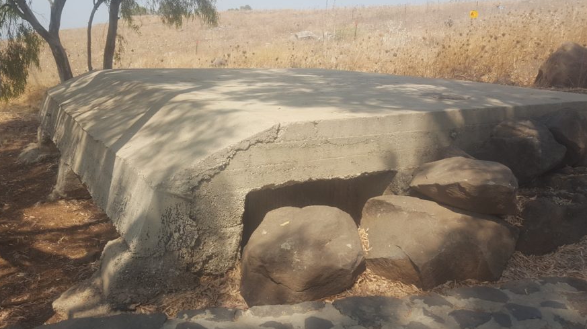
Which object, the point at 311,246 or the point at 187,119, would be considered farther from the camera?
the point at 187,119

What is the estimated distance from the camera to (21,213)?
253 inches

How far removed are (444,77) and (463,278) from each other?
714cm

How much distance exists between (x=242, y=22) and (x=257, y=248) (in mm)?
39157

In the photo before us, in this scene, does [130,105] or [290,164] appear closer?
[290,164]

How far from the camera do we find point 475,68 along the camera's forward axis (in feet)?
32.6

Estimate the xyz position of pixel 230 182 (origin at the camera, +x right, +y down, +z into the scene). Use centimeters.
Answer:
(-40, 12, 335)

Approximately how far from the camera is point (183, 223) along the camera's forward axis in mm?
3295

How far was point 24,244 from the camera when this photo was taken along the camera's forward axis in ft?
17.9

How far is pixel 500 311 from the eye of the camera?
9.62 ft

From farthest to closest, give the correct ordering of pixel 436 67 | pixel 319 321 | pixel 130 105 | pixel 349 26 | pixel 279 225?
pixel 349 26
pixel 436 67
pixel 130 105
pixel 279 225
pixel 319 321

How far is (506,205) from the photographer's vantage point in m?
3.45

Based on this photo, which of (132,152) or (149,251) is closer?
(149,251)

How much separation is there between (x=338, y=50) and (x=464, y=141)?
33.4 ft

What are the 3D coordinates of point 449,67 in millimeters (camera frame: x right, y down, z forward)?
(2961, -1845, 10155)

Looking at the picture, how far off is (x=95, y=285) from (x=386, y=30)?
2262cm

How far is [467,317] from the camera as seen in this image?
113 inches

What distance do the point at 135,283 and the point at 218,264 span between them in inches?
20.6

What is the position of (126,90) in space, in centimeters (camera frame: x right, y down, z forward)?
(-179, -80, 573)

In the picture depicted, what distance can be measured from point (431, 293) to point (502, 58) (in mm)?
7823

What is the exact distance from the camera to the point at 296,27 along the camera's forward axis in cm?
3313

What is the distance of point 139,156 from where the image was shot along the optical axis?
149 inches

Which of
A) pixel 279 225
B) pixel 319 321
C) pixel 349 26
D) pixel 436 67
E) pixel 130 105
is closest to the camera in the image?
pixel 319 321
